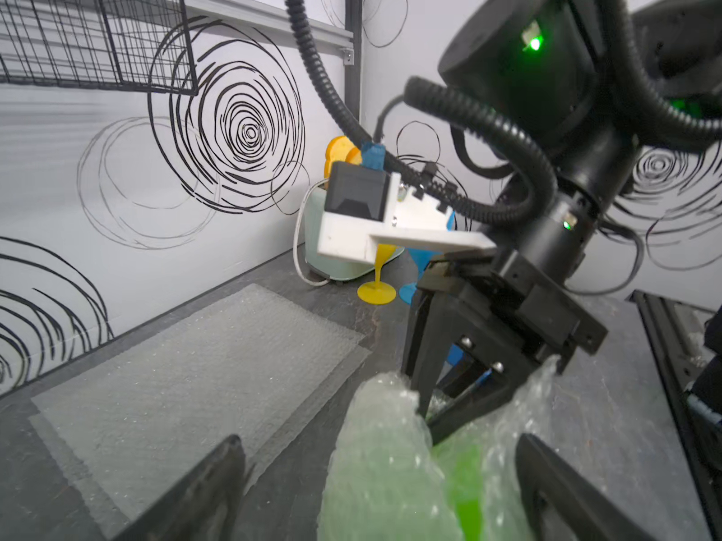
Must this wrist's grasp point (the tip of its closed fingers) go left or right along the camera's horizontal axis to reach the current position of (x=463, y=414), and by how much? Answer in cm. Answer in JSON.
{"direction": "right", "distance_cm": 4.7}

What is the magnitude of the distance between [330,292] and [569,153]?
1.510 feet

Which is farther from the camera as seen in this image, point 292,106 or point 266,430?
point 292,106

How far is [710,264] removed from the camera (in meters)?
0.53

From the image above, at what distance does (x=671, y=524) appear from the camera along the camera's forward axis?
0.26 m

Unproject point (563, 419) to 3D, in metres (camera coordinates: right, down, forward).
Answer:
(0.247, 0.169, 0.351)

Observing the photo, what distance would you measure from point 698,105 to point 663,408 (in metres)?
0.40

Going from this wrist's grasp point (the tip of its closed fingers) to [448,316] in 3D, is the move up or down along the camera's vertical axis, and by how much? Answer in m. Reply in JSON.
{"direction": "up", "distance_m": 0.030}

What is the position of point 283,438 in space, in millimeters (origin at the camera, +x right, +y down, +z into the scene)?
(-82, 168, 327)

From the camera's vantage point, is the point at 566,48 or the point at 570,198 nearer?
the point at 566,48

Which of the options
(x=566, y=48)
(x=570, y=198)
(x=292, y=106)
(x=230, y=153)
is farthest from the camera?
(x=292, y=106)

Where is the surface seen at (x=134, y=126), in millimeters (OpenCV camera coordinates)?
(-323, -193, 456)

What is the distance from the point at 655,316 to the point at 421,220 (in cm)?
64.5

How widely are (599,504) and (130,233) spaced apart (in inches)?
23.02

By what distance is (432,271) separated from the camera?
18.5cm

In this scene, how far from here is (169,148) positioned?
0.50m

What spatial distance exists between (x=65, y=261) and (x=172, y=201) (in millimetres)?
156

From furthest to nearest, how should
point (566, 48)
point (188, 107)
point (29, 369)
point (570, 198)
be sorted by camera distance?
1. point (188, 107)
2. point (29, 369)
3. point (570, 198)
4. point (566, 48)

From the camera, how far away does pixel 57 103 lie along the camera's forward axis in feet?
1.27

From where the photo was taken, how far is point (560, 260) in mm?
146

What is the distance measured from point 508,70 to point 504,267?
81mm

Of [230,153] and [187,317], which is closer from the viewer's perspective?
[187,317]

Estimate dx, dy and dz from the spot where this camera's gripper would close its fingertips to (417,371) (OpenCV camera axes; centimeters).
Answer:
(2.2, -0.4, 5.5)

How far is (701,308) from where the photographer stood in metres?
0.54

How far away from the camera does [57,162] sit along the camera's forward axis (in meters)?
0.40

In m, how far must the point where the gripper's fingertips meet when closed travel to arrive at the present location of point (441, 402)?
0.09

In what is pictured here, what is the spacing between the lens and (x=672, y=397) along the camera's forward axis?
0.38 m
